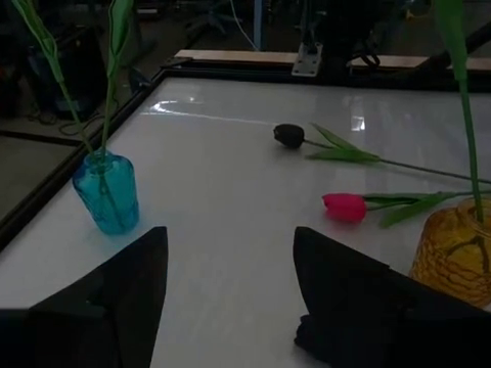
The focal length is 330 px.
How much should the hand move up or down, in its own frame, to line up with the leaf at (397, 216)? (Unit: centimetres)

down by 11.0

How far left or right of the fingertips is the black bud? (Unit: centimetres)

right by 11.6

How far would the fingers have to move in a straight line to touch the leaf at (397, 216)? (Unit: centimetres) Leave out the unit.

35.7

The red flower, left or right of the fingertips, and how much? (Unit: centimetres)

right by 15.3

